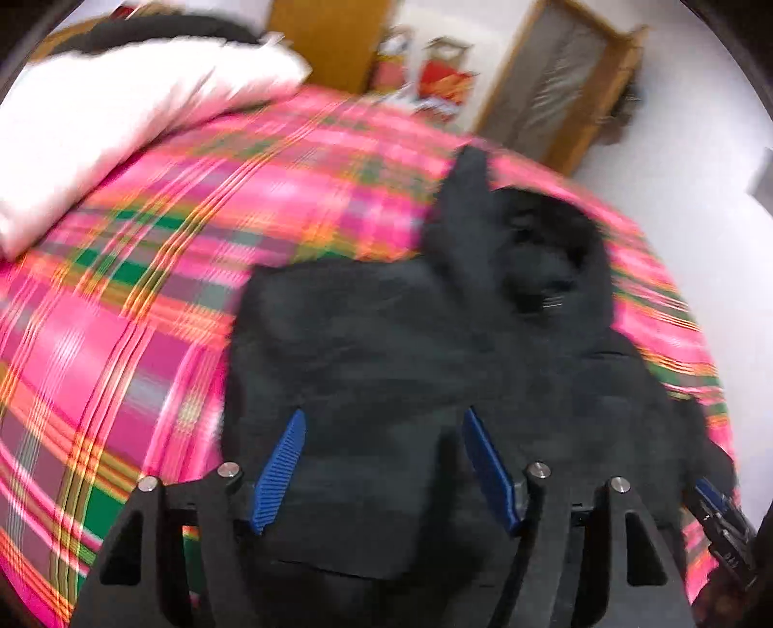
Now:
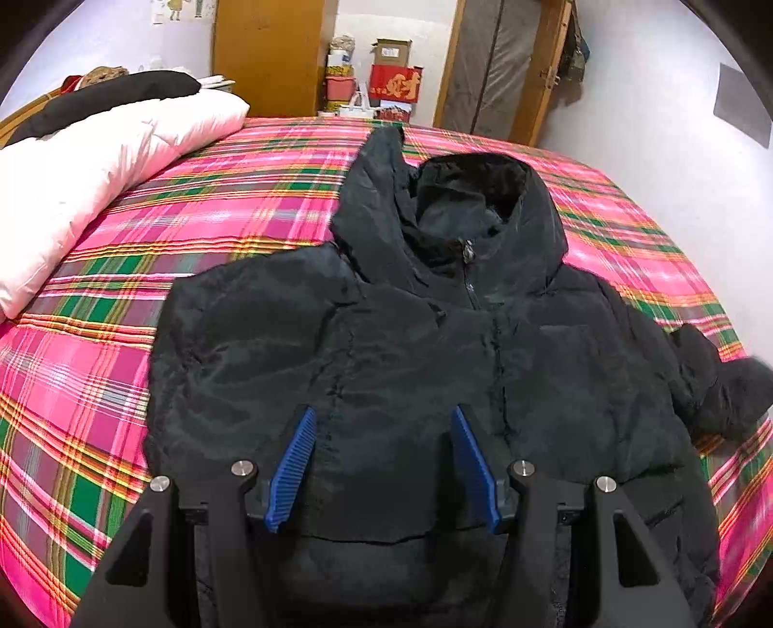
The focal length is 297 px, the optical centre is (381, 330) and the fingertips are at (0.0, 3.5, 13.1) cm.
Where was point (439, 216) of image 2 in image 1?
[523, 257]
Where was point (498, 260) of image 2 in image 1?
[568, 315]
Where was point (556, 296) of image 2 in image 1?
[605, 358]
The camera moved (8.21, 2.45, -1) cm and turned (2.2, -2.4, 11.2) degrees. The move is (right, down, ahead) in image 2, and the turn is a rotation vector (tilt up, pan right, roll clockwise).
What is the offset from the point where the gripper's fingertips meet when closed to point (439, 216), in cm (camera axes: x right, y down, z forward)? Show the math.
Same point in image 1: (523, 257)
Lens distortion: too large to triangulate
Depth by eye ≈ 29.1 cm
Right of the camera ≈ 6.0 cm
Down from the camera ≈ -12.0 cm
Offset = (right, down, depth) - fingertips = (6.0, -12.0, 29.1) - (0.0, 3.5, 13.1) = (6.0, -15.5, 16.0) cm
Between the fingers? no
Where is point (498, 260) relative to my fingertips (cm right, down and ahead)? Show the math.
Same point in image 1: (568, 315)
Lens distortion: too large to triangulate
Depth by eye ≈ 25.6 cm
Right of the camera ≈ 10.8 cm
Down from the camera ≈ -6.5 cm
Offset = (right, down, depth) - fingertips = (10.8, -6.5, 25.6) - (0.0, 3.5, 13.1) = (10.8, -10.0, 12.5) cm
Between the fingers? no
